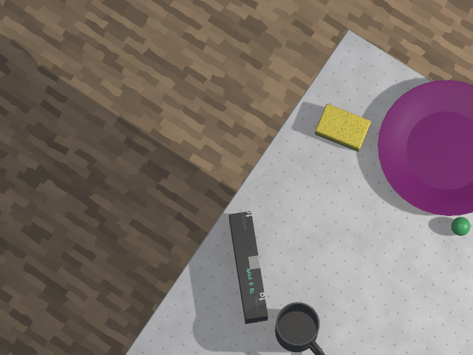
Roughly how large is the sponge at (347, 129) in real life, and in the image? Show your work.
True size ≈ 9.0 cm
Endpoints: (320, 118), (364, 136)
Size in the image = √((364 - 320)² + (136 - 118)²) = 48 px
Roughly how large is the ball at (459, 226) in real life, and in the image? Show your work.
True size ≈ 3.4 cm
Endpoints: (454, 232), (467, 219)
Size in the image = √((467 - 454)² + (232 - 219)²) = 18 px
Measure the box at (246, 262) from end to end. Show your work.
True size ≈ 20.4 cm
Endpoints: (239, 213), (256, 322)
Size in the image = √((256 - 239)² + (322 - 213)²) = 110 px
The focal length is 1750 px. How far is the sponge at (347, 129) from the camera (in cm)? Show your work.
Distance from the camera = focal length · true size / size in the image = 1750 · 9.0 / 48 = 328.1 cm
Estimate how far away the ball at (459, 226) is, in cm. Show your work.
Distance from the camera = focal length · true size / size in the image = 1750 · 3.4 / 18 = 330.6 cm
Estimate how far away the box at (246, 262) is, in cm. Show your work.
Distance from the camera = focal length · true size / size in the image = 1750 · 20.4 / 110 = 324.5 cm
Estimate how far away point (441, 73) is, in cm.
405.8
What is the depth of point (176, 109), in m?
4.037
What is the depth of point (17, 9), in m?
4.097
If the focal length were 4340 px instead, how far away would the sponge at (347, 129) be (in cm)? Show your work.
Distance from the camera = focal length · true size / size in the image = 4340 · 9.0 / 48 = 813.8 cm
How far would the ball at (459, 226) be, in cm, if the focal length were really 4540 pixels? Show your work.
Distance from the camera = focal length · true size / size in the image = 4540 · 3.4 / 18 = 857.6 cm
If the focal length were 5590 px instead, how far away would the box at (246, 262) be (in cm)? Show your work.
Distance from the camera = focal length · true size / size in the image = 5590 · 20.4 / 110 = 1036.7 cm
